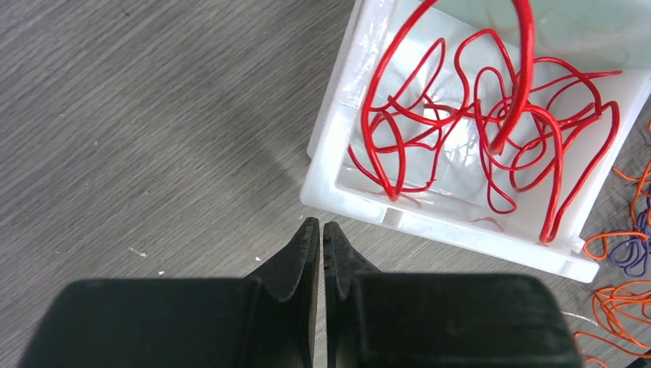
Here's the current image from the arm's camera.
Q1. How far do I shift left or right to line up with the white bin at pixel x=593, y=32?
A. left 14 centimeters
B. right 14 centimeters
A1. B

Q2. If the hand keeps moving straight where it points, how far until the fingertips are level with the white bin at pixel x=593, y=32?
A. 12 centimeters
B. 8 centimeters
A2. B

